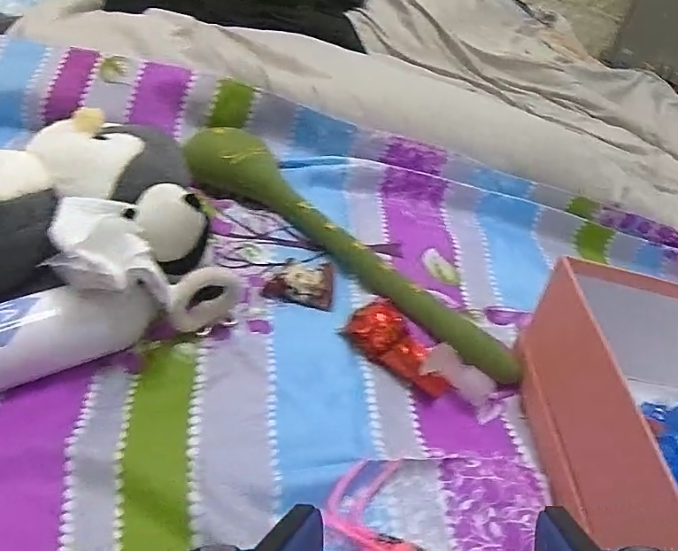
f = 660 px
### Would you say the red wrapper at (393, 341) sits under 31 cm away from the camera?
No.

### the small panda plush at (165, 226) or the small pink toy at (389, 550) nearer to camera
the small pink toy

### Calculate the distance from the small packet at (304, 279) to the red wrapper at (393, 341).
Roughly 9.9 cm in a straight line.

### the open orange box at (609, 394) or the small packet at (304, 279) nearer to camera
The open orange box, it seems.

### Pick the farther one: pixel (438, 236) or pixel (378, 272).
Pixel (438, 236) lies farther out.

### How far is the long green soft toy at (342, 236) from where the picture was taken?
65.5 cm from the camera.

